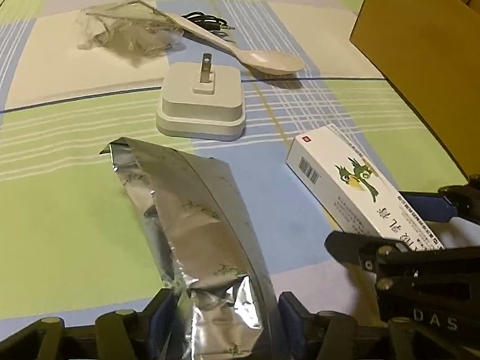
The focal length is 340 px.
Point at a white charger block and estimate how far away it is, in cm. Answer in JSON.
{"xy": [196, 109], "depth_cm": 22.1}
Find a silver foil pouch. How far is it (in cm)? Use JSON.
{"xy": [227, 342], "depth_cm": 10.6}
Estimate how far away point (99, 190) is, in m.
0.201
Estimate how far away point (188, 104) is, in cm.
21.8
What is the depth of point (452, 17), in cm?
21.5
